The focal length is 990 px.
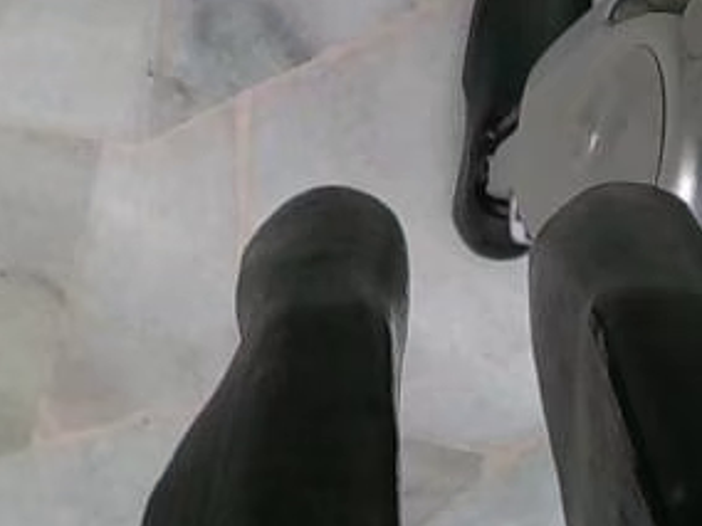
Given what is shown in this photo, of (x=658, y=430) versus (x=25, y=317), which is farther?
(x=25, y=317)

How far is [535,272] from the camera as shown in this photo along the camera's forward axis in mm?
99

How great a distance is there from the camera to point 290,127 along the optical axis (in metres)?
0.601

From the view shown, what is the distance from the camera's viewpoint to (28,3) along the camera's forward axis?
0.587m

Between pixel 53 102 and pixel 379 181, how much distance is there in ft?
0.674

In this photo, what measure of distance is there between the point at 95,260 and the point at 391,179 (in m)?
0.197

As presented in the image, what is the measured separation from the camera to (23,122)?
0.611 meters

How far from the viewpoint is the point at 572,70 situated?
1.045 feet

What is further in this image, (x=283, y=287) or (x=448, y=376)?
(x=448, y=376)

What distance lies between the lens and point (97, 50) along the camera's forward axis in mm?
593

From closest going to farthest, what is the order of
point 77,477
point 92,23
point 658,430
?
point 658,430
point 92,23
point 77,477

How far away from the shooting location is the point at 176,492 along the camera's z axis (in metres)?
0.068

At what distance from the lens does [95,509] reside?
696 millimetres

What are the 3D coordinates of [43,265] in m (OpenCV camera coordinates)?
(-0.196, 0.002, 0.642)

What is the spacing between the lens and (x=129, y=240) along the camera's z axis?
2.072 ft

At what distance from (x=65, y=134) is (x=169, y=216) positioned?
8.1cm

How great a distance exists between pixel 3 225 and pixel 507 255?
12.57 inches

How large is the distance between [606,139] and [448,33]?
1.024 feet

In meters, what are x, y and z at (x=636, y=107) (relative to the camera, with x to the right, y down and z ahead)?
(0.078, -0.042, 0.262)

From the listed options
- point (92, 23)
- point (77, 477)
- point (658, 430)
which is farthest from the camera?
point (77, 477)

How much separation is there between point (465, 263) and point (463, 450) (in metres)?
0.131

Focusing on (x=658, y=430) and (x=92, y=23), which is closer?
(x=658, y=430)

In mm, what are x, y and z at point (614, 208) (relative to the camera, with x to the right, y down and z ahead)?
(25, -5, 92)
